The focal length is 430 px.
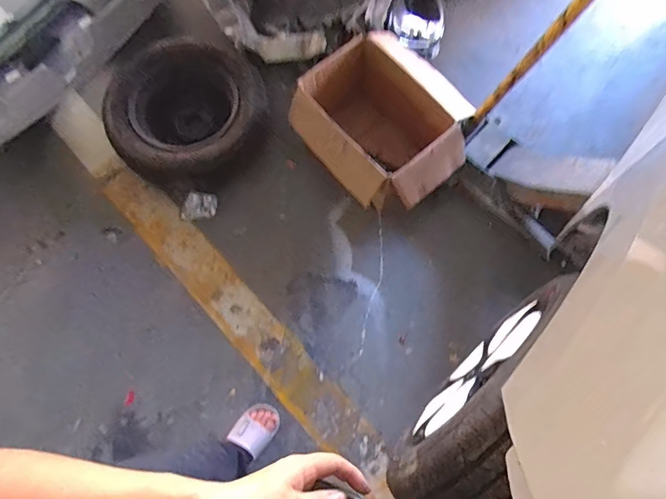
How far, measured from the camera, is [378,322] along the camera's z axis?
4.318ft

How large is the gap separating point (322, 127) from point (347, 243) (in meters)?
0.359

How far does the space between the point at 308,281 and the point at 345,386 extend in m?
0.333

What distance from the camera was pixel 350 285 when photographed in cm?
133.4

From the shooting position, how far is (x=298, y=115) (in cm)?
129.4

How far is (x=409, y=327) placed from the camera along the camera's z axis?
133.7 centimetres

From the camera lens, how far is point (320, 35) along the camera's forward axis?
117.4cm

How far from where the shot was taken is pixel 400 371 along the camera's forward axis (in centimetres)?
128.7

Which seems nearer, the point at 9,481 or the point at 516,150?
the point at 9,481

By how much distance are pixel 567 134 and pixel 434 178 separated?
0.593 meters

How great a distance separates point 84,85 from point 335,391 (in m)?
1.266

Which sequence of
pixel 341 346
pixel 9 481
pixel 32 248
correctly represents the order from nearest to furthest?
pixel 9 481 → pixel 341 346 → pixel 32 248

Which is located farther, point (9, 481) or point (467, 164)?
point (467, 164)

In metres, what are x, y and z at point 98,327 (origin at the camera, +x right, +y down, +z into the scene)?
(-0.756, 0.252, 1.393)

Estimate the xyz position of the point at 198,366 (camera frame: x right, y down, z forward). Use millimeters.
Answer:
(-405, 355, 1301)

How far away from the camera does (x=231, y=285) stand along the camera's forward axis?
4.416ft

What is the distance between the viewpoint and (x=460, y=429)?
588mm

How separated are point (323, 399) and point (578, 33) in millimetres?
1558

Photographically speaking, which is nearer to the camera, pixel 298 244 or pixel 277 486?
pixel 277 486

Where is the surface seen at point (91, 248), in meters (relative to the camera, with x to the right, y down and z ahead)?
(-0.786, -0.001, 1.407)

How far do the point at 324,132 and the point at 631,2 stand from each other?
1.317 m

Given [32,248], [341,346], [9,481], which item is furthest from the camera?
[32,248]

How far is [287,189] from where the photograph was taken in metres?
1.392
